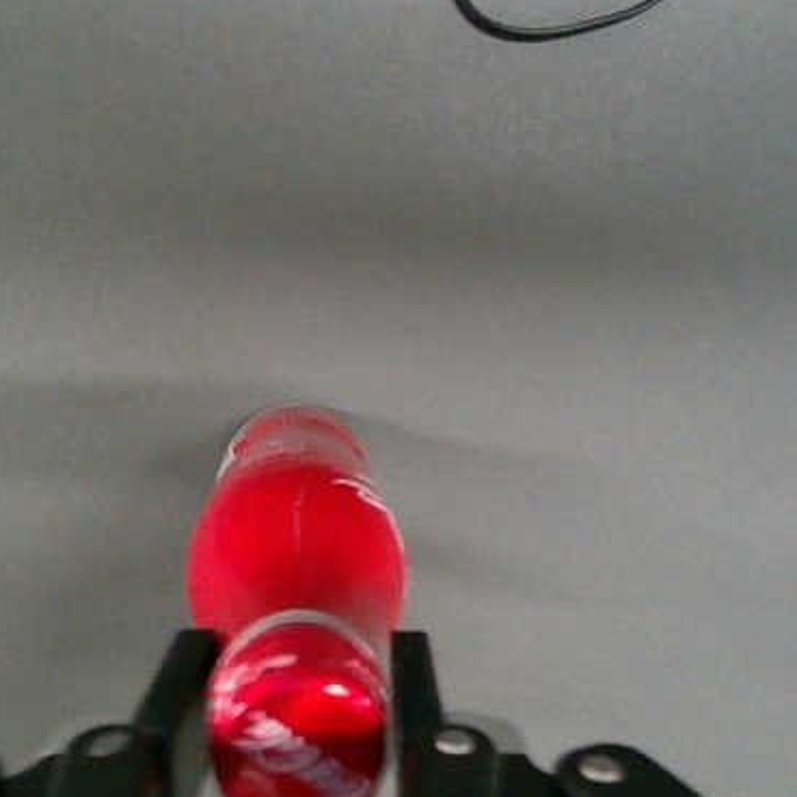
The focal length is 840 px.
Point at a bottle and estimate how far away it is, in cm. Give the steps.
Location: (299, 558)
Edges: (195, 620), (398, 620)
Size in pixels = 398 - 195 = 203 px
Actual size ≈ 4.0 cm
Distance = focal length * actual size / size in pixels = 840 * 4.0 / 203 = 16.6 cm
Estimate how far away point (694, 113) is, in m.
0.28
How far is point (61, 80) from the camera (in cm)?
27.8
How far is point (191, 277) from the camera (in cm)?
28.7
